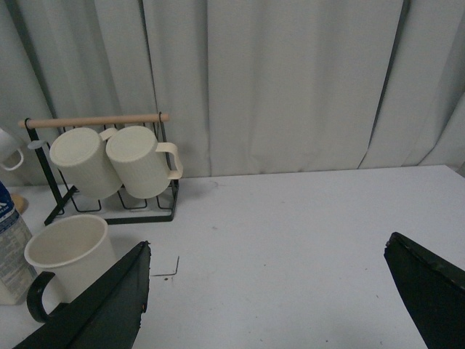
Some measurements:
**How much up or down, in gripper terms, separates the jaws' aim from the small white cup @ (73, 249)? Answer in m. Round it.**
down 0.21

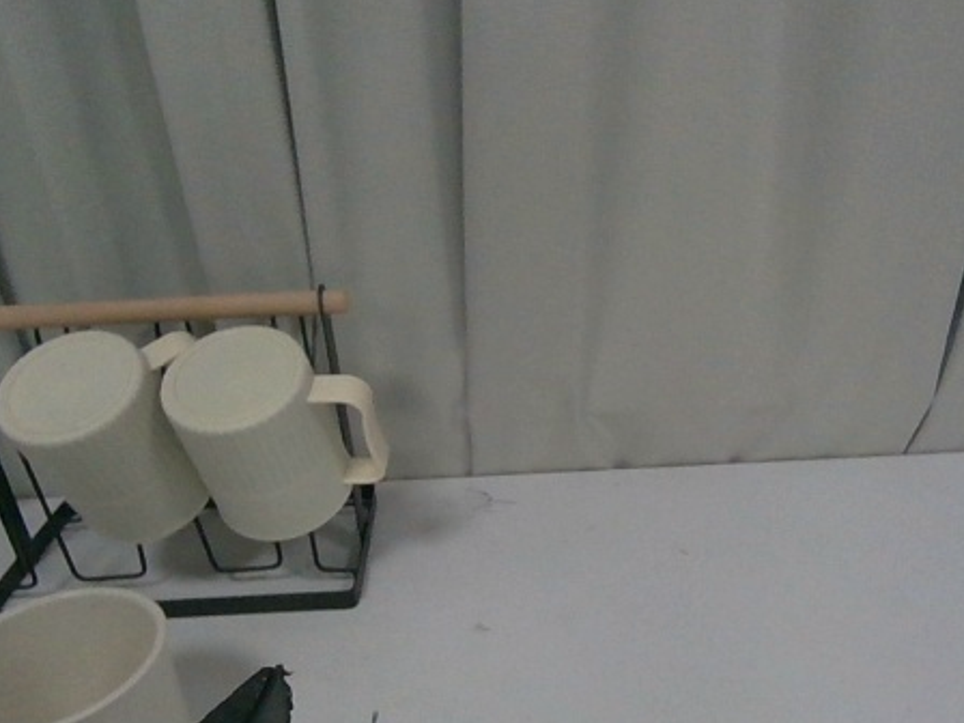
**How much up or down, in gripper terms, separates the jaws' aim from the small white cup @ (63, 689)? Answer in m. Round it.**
down 0.21

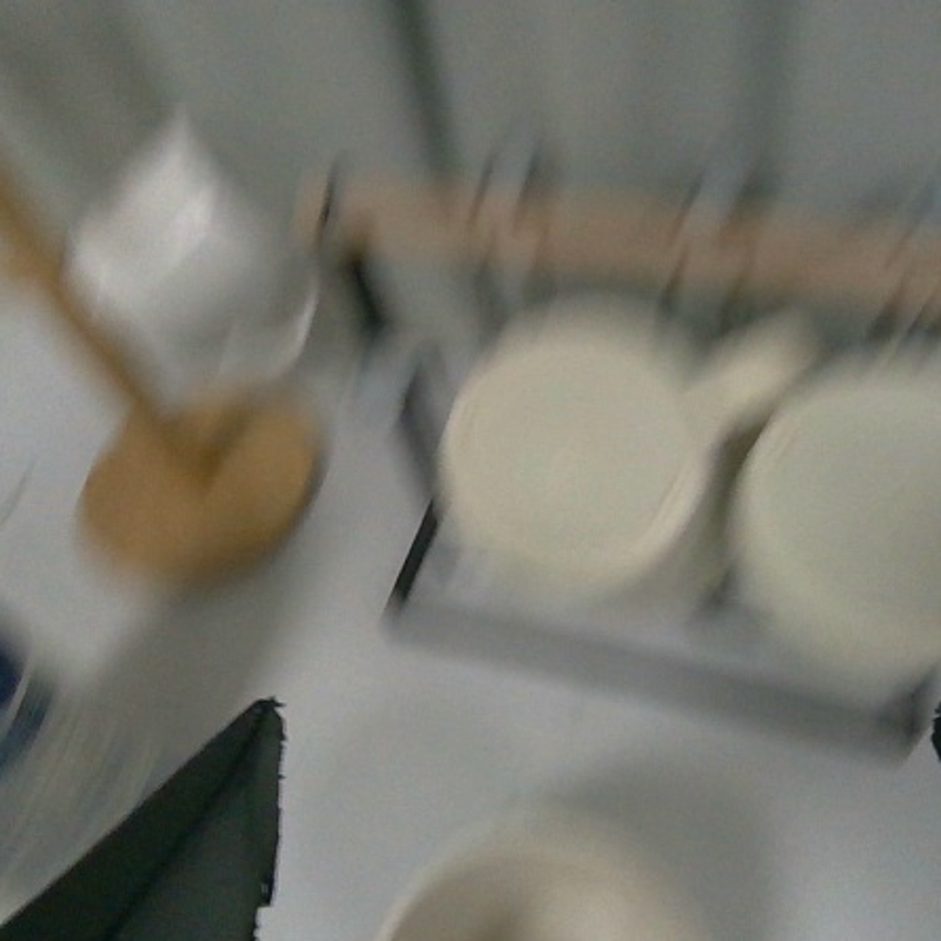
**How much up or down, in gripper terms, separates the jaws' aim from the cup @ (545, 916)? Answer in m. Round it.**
down 0.17

